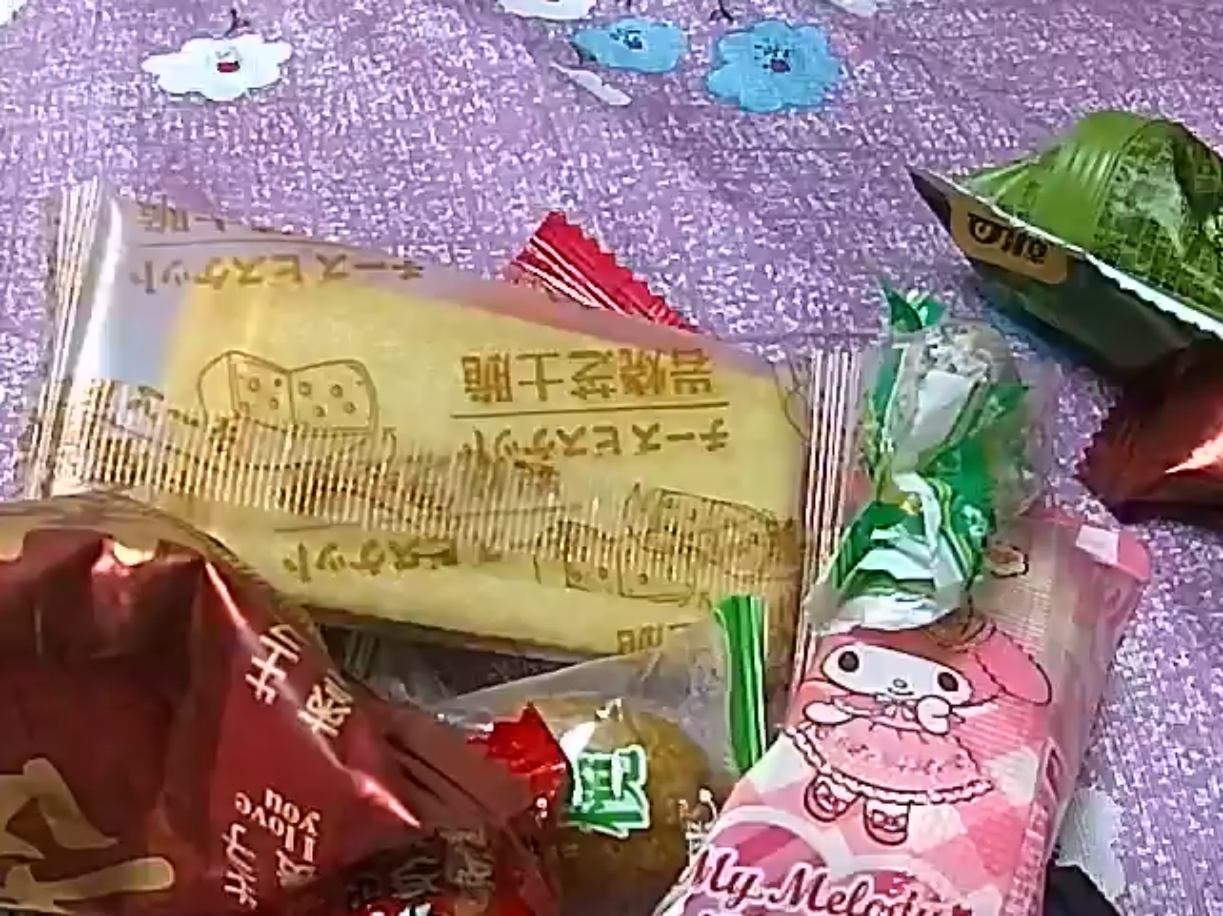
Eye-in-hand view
Prompt: what depth is the yellow snack bar at
Response: 4.6 inches.

Prompt: Measure the yellow snack bar for me, longest side.
Response: 3.2 inches.

Prompt: please estimate depth for the green packet @ 1122,238
Response: 5.4 inches.

